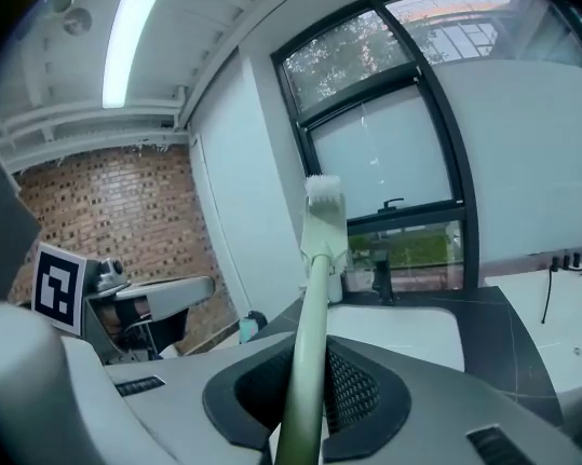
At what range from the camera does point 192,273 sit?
2.076m

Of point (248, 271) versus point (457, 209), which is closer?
point (457, 209)

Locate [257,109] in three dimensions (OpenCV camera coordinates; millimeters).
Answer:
(-272, -940, 1116)

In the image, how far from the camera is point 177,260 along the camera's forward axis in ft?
6.439

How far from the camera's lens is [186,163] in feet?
7.189

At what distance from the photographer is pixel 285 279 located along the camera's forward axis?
136.4 cm

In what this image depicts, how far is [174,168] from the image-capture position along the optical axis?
2.066m

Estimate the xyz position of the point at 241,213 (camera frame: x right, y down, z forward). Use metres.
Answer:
(-0.481, -0.191, 1.579)

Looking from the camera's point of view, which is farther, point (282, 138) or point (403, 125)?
point (282, 138)

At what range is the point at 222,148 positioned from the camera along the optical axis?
1578 mm

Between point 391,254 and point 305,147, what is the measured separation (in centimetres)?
108.9

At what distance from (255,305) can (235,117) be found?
6.718 feet

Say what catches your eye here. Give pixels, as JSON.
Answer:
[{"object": "brush", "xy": [315, 296]}]

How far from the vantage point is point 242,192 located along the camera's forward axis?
1492mm

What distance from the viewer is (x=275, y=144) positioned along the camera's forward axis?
113.2cm

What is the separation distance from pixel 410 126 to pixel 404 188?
41.8cm

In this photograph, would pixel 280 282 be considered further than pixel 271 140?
Yes

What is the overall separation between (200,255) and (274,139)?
1866 millimetres
